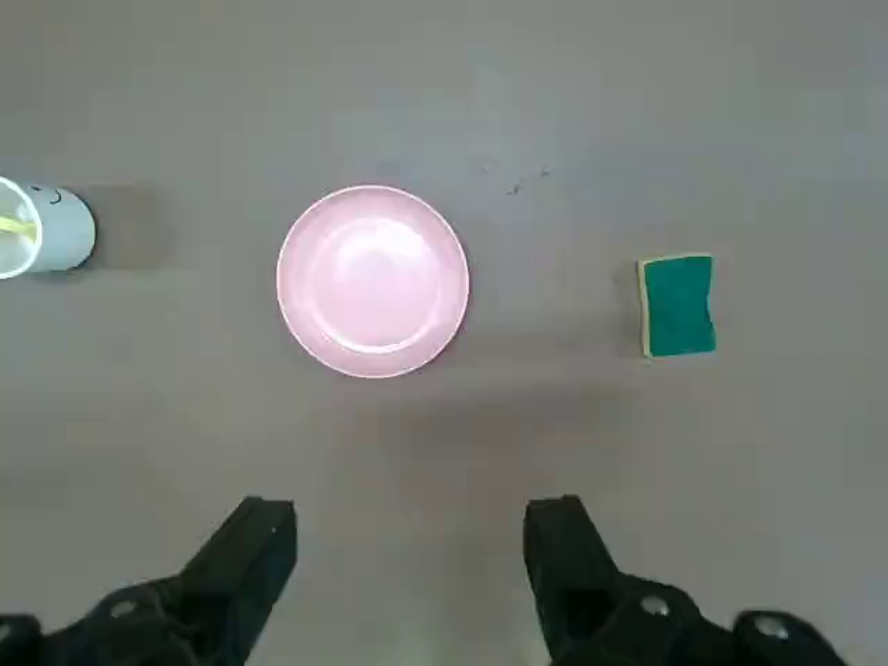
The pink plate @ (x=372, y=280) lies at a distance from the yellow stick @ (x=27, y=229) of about 0.334 m.
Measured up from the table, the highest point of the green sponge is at 0.024 m.
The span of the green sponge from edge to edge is 0.067 m.
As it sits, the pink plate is 0.018 m tall.
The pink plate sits 0.572 m from the camera.
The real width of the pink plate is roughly 0.197 m.
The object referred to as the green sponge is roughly 0.100 m long.
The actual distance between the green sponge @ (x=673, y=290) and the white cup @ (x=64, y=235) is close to 0.616 m.
